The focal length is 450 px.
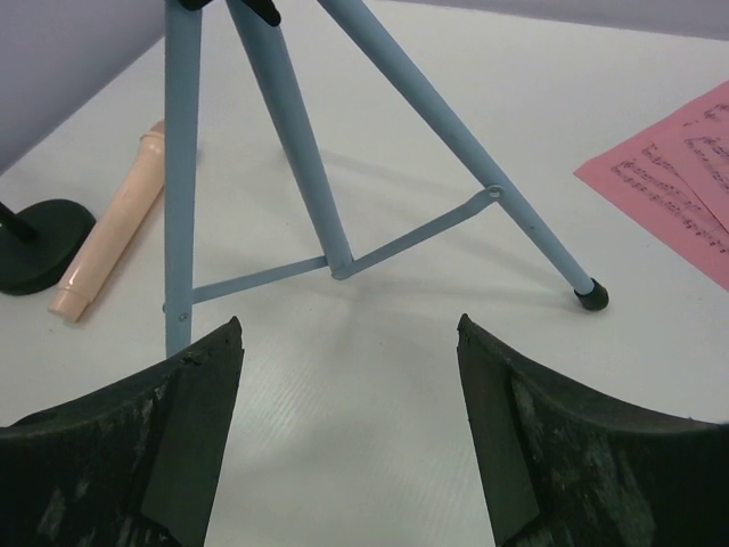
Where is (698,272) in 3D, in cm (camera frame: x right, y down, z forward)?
(25.7, -0.2, 34.3)

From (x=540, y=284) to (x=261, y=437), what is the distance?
245 millimetres

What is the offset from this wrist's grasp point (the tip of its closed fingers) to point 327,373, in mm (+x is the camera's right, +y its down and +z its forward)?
(-25, 55, 196)

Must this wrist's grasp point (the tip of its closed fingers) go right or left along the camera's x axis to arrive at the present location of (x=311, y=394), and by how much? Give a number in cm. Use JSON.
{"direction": "left", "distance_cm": 3.6}

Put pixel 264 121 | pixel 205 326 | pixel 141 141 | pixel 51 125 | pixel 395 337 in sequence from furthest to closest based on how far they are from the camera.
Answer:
pixel 51 125 → pixel 264 121 → pixel 141 141 → pixel 205 326 → pixel 395 337

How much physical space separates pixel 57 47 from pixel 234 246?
0.453 meters

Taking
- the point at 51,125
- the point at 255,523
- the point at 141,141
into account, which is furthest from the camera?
the point at 51,125

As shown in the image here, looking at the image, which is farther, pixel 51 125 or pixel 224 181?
pixel 51 125

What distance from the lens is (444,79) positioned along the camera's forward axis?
0.518m

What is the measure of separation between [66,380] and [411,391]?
11.50 inches

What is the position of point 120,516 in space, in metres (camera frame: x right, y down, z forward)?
(-0.042, 0.041, 0.076)

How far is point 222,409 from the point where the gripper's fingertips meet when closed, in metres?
0.045

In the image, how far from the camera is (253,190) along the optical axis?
46.6 centimetres

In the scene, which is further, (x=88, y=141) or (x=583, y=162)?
(x=88, y=141)

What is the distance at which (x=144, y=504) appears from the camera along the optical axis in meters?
0.083

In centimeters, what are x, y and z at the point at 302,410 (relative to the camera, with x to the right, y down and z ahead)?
(-4.8, 10.0, 33.2)

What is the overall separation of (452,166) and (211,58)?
40.5 cm

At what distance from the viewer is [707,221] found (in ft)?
1.198

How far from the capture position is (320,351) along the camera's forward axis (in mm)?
356

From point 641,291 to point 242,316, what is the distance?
0.323 m

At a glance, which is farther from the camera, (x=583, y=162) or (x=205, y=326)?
(x=583, y=162)

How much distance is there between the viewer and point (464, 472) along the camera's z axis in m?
0.293

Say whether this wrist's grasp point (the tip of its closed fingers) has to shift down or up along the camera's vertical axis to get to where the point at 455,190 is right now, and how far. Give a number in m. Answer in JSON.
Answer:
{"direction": "up", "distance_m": 0.100}

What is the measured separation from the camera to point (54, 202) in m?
0.480

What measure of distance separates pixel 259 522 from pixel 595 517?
0.284 meters

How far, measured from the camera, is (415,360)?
1.115 ft

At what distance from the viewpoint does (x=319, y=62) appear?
1.890ft
